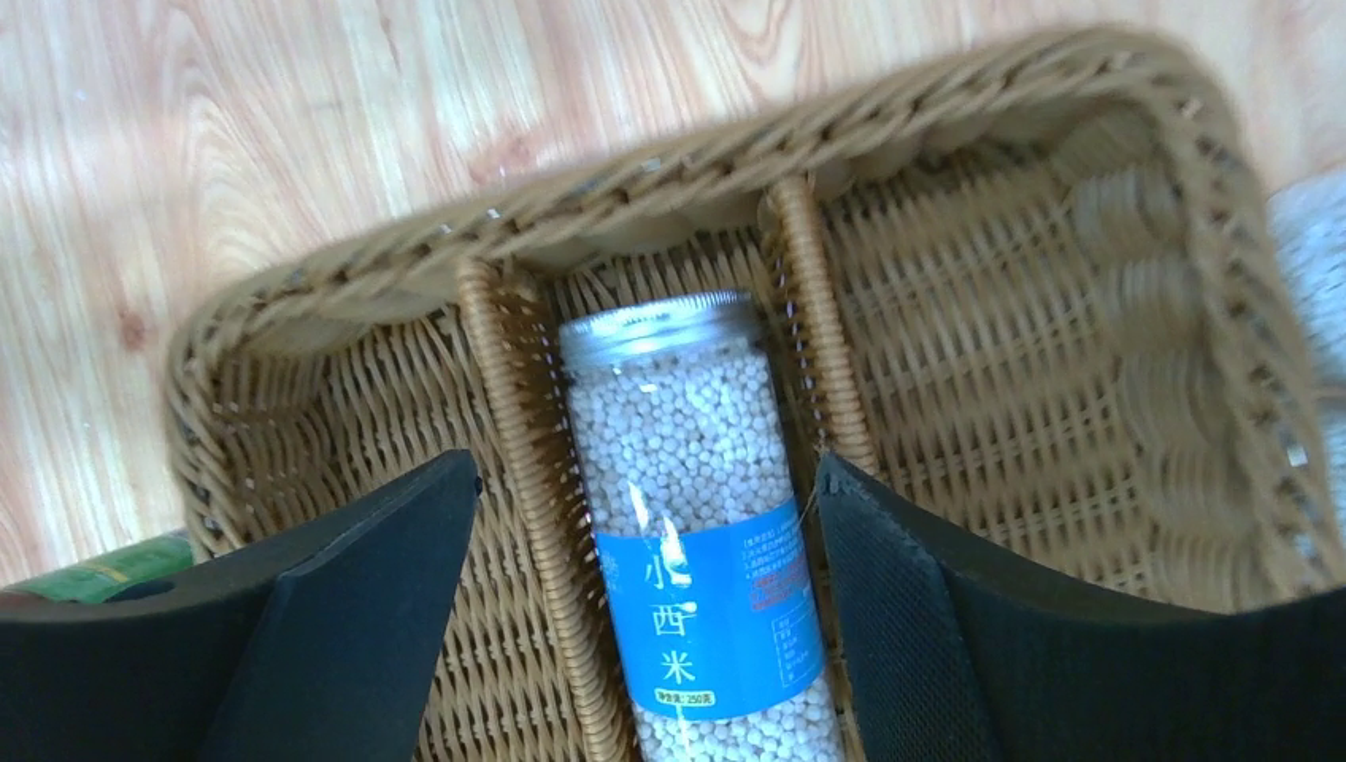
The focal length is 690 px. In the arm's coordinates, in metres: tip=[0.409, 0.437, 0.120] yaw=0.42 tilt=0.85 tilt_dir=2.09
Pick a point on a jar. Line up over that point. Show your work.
Jar: at (670, 396)
Spot straight below the gripper: (656, 450)
Gap right in the image ≈ 0.003 m
Gap up in the image ≈ 0.015 m
Image right, in the arm's axes = (cos(yaw), sin(yaw)) = (cos(0.42), sin(0.42)) = (0.913, 0.408)
Image up, in the arm's axes = (-sin(yaw), cos(yaw)) = (-0.408, 0.913)
Move = gap right * image right + gap up * image up = 0.003 * (0.913, 0.408) + 0.015 * (-0.408, 0.913) = (-0.003, 0.015) m
Goal = tip + move = (0.409, 0.437) + (-0.003, 0.015) = (0.406, 0.452) m
Distance to move = sqrt((-0.003)^2 + 0.015^2) = 0.015 m
Lined up before the move (within 0.02 m)? 0.015 < 0.02, so yes
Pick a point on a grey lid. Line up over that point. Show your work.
Grey lid: at (661, 326)
Spot straight below the gripper: (656, 450)
Gap right in the image ≈ 0.001 m
Gap up in the image ≈ 0.032 m
Image right, in the arm's axes = (cos(yaw), sin(yaw)) = (cos(0.42), sin(0.42)) = (0.913, 0.408)
Image up, in the arm's axes = (-sin(yaw), cos(yaw)) = (-0.408, 0.913)
Move = gap right * image right + gap up * image up = 0.001 * (0.913, 0.408) + 0.032 * (-0.408, 0.913) = (-0.012, 0.030) m
Goal = tip + move = (0.409, 0.437) + (-0.012, 0.030) = (0.397, 0.467) m
Distance to move = sqrt((-0.012)^2 + 0.030^2) = 0.032 m
Lined up before the move (within 0.02 m)? 0.032 >= 0.02, so no
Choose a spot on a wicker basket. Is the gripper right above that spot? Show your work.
Wicker basket: at (983, 221)
Spot straight below the gripper: (656, 450)
Gap right in the image ≈ 0.098 m
Gap up in the image ≈ 0.068 m
Image right, in the arm's axes = (cos(yaw), sin(yaw)) = (cos(0.42), sin(0.42)) = (0.913, 0.408)
Image up, in the arm's axes = (-sin(yaw), cos(yaw)) = (-0.408, 0.913)
Move = gap right * image right + gap up * image up = 0.098 * (0.913, 0.408) + 0.068 * (-0.408, 0.913) = (0.062, 0.102) m
Goal = tip + move = (0.409, 0.437) + (0.062, 0.102) = (0.471, 0.539) m
Distance to move = sqrt(0.062^2 + 0.102^2) = 0.119 m
Lined up (within 0.02 m)? 0.119 >= 0.02, so no
